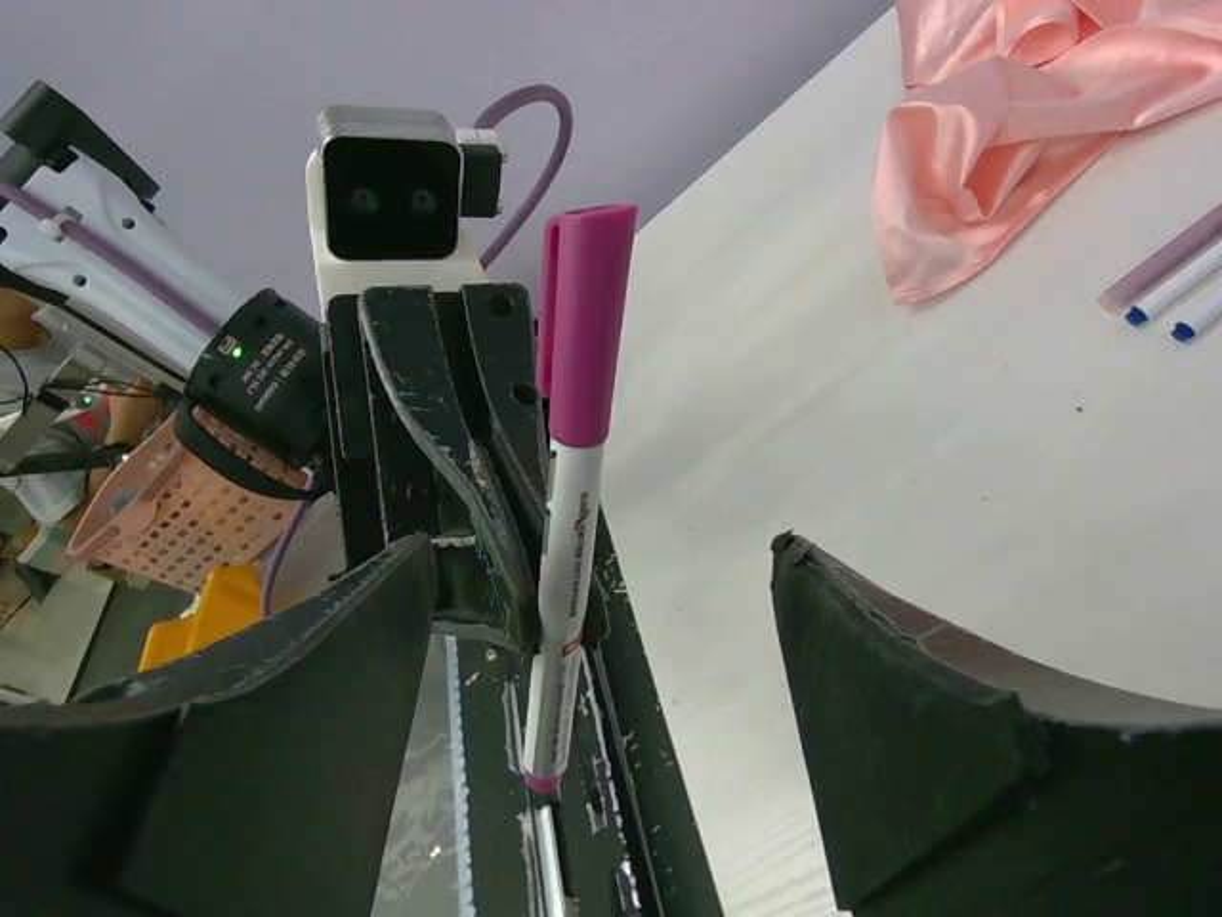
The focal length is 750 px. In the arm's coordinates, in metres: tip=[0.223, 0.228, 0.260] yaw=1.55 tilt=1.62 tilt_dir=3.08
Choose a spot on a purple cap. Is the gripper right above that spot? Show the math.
Purple cap: pixel (587, 243)
Spot straight below the gripper: (601, 545)
Gap right in the picture ≈ 0.036 m
Gap up in the picture ≈ 0.011 m
Picture right, in the arm's axes = (cos(yaw), sin(yaw)) = (cos(1.55), sin(1.55)) = (0.021, 1.000)
Picture up, in the arm's axes = (-sin(yaw), cos(yaw)) = (-1.000, 0.021)
Move = gap right × picture right + gap up × picture up = 0.036 × (0.021, 1.000) + 0.011 × (-1.000, 0.021) = (-0.010, 0.036) m
New position = tip + move = (0.223, 0.228) + (-0.010, 0.036) = (0.213, 0.264) m
Distance to move = √((-0.010)² + 0.036²) = 0.037 m
Lined up (within 0.02 m)? 0.037 ≥ 0.02, so no
